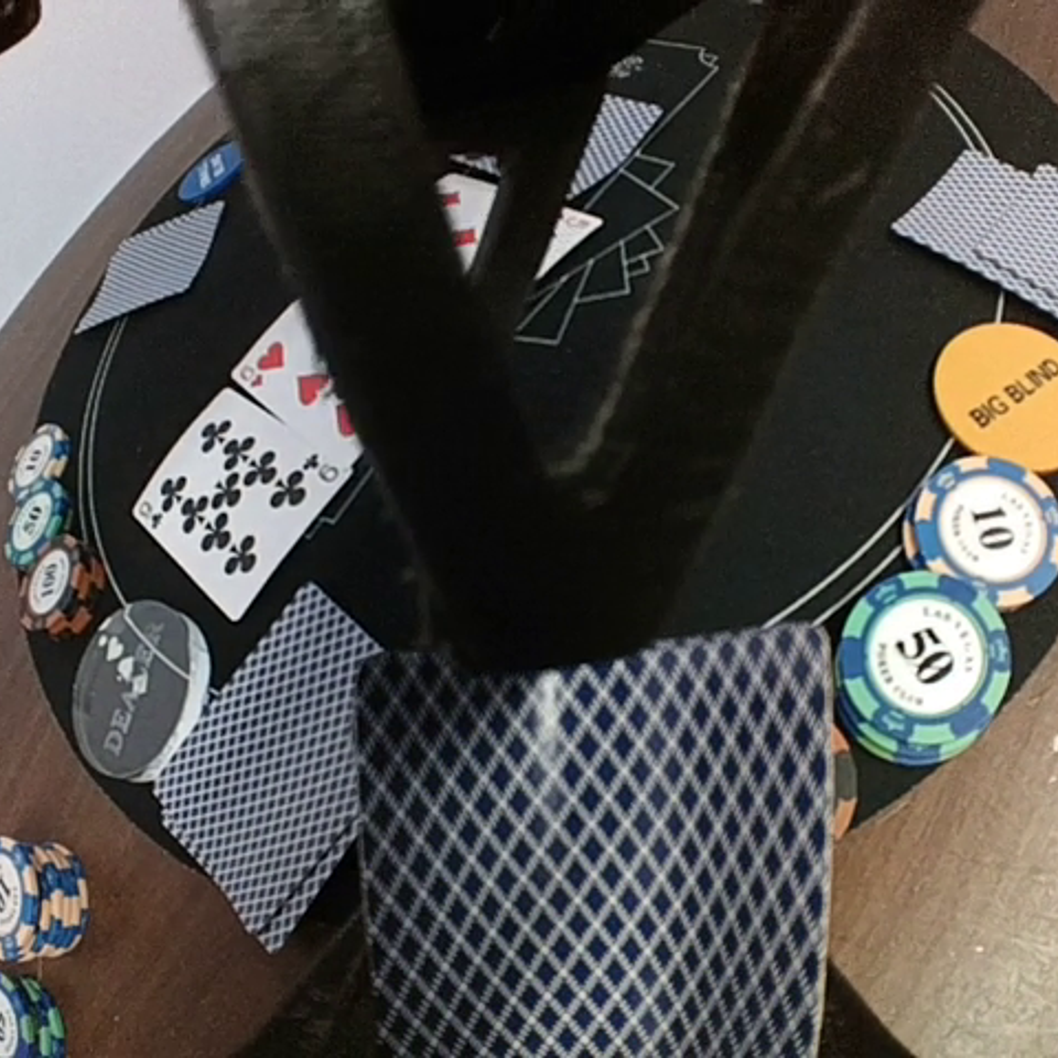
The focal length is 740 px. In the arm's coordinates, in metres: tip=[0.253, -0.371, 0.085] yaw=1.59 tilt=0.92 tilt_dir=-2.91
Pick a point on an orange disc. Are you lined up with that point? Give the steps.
Orange disc: pixel (1017, 397)
Going straight down, the gripper lands at: (660, 920)
Gap right in the image ≈ 0.106 m
Gap up in the image ≈ 0.121 m
Image right, in the arm's axes = (cos(yaw), sin(yaw)) = (cos(1.59), sin(1.59)) = (-0.019, 1.000)
Image up, in the arm's axes = (-sin(yaw), cos(yaw)) = (-1.000, -0.019)
Move = gap right · image right + gap up · image up = 0.106 · (-0.019, 1.000) + 0.121 · (-1.000, -0.019) = (-0.123, 0.104) m
Goal = tip + move = (0.253, -0.371) + (-0.123, 0.104) = (0.130, -0.267) m
Distance to move = √((-0.123)² + 0.104²) = 0.161 m
Lined up (within 0.02 m)? 0.161 ≥ 0.02, so no
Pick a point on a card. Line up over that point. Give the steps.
Card: pixel (232, 497)
Going straight down, the gripper lands at: (660, 920)
Gap right in the image ≈ -0.141 m
Gap up in the image ≈ 0.129 m
Image right, in the arm's axes = (cos(yaw), sin(yaw)) = (cos(1.59), sin(1.59)) = (-0.019, 1.000)
Image up, in the arm's axes = (-sin(yaw), cos(yaw)) = (-1.000, -0.019)
Move = gap right · image right + gap up · image up = -0.141 · (-0.019, 1.000) + 0.129 · (-1.000, -0.019) = (-0.126, -0.143) m
Goal = tip + move = (0.253, -0.371) + (-0.126, -0.143) = (0.127, -0.514) m
Distance to move = √((-0.126)² + (-0.143)²) = 0.191 m
Lined up before the move (within 0.02 m)? 0.191 ≥ 0.02, so no
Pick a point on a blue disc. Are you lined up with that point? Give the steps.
Blue disc: pixel (212, 175)
Going straight down, the gripper lands at: (660, 920)
Gap right in the image ≈ -0.224 m
Gap up in the image ≈ 0.347 m
Image right, in the arm's axes = (cos(yaw), sin(yaw)) = (cos(1.59), sin(1.59)) = (-0.019, 1.000)
Image up, in the arm's axes = (-sin(yaw), cos(yaw)) = (-1.000, -0.019)
Move = gap right · image right + gap up · image up = -0.224 · (-0.019, 1.000) + 0.347 · (-1.000, -0.019) = (-0.343, -0.231) m
Goal = tip + move = (0.253, -0.371) + (-0.343, -0.231) = (-0.090, -0.602) m
Distance to move = √((-0.343)² + (-0.231)²) = 0.414 m
Lined up (within 0.02 m)? 0.414 ≥ 0.02, so no
